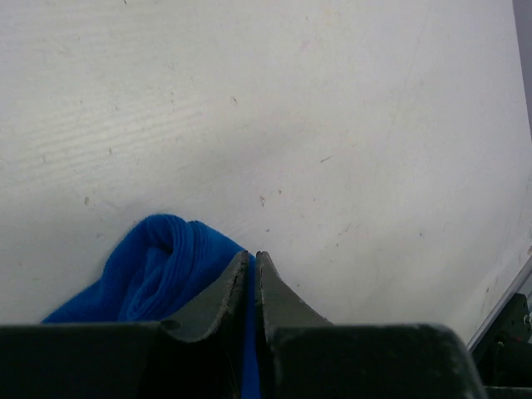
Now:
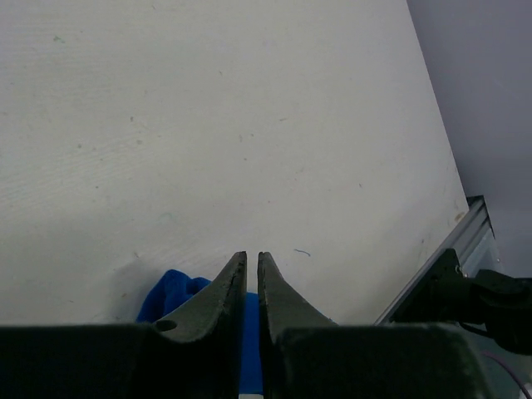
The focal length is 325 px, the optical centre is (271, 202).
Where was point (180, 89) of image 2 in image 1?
[169, 138]
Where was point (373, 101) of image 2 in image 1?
[447, 112]
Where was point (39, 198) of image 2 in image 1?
out of view
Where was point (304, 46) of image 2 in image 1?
[362, 40]
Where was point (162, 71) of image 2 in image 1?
[138, 113]
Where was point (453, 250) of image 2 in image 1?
[523, 296]
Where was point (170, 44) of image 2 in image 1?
[153, 64]
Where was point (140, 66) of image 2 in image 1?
[99, 110]
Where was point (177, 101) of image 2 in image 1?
[163, 160]
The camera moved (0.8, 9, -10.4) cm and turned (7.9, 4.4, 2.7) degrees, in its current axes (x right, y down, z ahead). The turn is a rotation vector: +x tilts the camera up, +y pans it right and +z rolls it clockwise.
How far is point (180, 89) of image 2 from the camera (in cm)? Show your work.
Match in image 1: (169, 138)
Lens distortion: small
Without the rotation = (169, 138) rotated by (-7.9, -4.4, -2.7) degrees = (141, 188)
Parallax in y = 188 - 89 = 99 px
Pixels from centre = 188 - 202 = -14 px
Depth = (focal length × move down - pixels from centre × move ahead) / parallax = (325 × 9 - (-14) × (-10.4)) / 99 = (2925 - 145.6) / 99 = 2779.4 / 99 = 28.1 cm
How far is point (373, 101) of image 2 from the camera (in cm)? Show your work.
Match in image 1: (447, 112)
Lens distortion: small
Without the rotation = (447, 112) rotated by (-7.9, -4.4, -2.7) degrees = (408, 154)
Parallax in y = 154 - 101 = 53 px
Pixels from centre = 154 - 202 = -48 px
Depth = (focal length × move down - pixels from centre × move ahead) / parallax = (325 × 9 - (-48) × (-10.4)) / 53 = (2925 - 499.2) / 53 = 2425.8 / 53 = 45.8 cm
